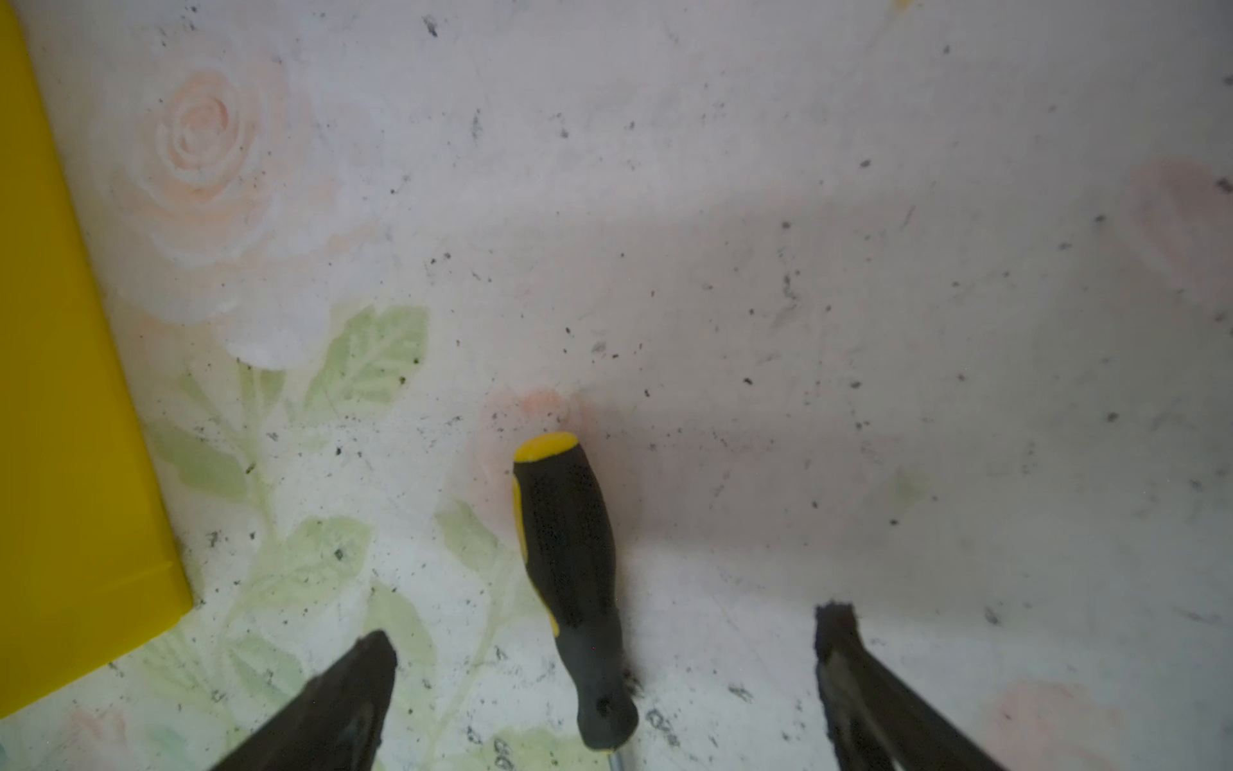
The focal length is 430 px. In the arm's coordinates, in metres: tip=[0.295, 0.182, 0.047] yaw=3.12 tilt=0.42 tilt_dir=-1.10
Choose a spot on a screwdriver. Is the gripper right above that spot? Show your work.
Screwdriver: pixel (567, 544)
Where the gripper would land: (618, 594)
Gap right in the image ≈ -0.012 m
Gap up in the image ≈ 0.016 m
Image right, in the arm's axes = (cos(yaw), sin(yaw)) = (cos(3.12), sin(3.12)) = (-1.000, 0.022)
Image up, in the arm's axes = (-sin(yaw), cos(yaw)) = (-0.022, -1.000)
Move = gap right × image right + gap up × image up = -0.012 × (-1.000, 0.022) + 0.016 × (-0.022, -1.000) = (0.012, -0.016) m
Target = tip + move = (0.295, 0.182) + (0.012, -0.016) = (0.307, 0.166) m
Length of the move = √(0.012² + (-0.016)²) = 0.02000 m
Lined up (within 0.02 m)? 0.02000 ≥ 0.02, so no
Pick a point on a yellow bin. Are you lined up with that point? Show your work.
Yellow bin: pixel (96, 601)
Where the gripper would land: (618, 594)
Gap right in the image ≈ -0.162 m
Gap up in the image ≈ -0.009 m
Image right, in the arm's axes = (cos(yaw), sin(yaw)) = (cos(3.12), sin(3.12)) = (-1.000, 0.022)
Image up, in the arm's axes = (-sin(yaw), cos(yaw)) = (-0.022, -1.000)
Move = gap right × image right + gap up × image up = -0.162 × (-1.000, 0.022) + (-0.009) × (-0.022, -1.000) = (0.162, 0.005) m
Target = tip + move = (0.295, 0.182) + (0.162, 0.005) = (0.457, 0.187) m
Length of the move = √(0.162² + 0.005²) = 0.162 m
Lined up (within 0.02 m)? 0.162 ≥ 0.02, so no
